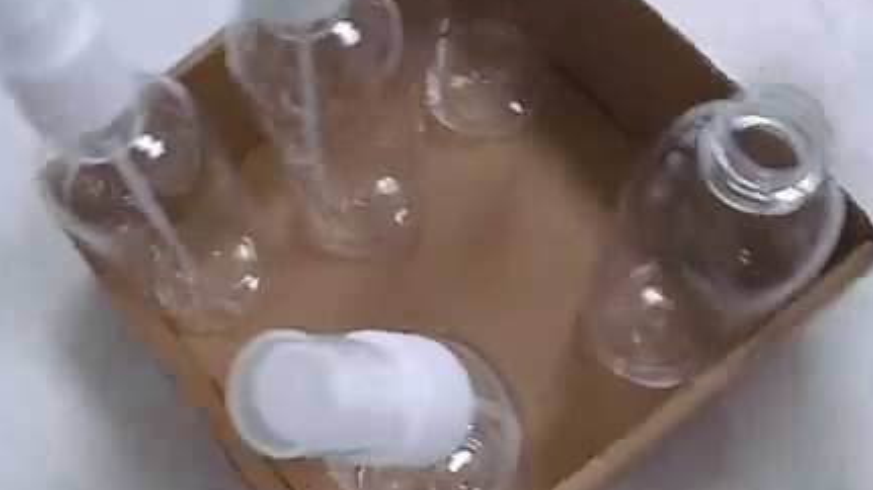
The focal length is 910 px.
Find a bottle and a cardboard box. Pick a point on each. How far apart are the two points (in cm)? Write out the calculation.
Bottle: at (312, 41), depth ≈ 19.0 cm
Cardboard box: at (515, 211), depth ≈ 27.9 cm
Gap in the image plane ≈ 6.2 cm
Depth gap = 27.9 - 19.0 = 8.9 cm
Straight-line distance = √(gap in the image plane² + depth gap²) = √(6.2² + 8.9²) = 10.8 cm
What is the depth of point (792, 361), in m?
0.26
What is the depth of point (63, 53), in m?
0.17
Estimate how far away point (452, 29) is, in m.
0.28
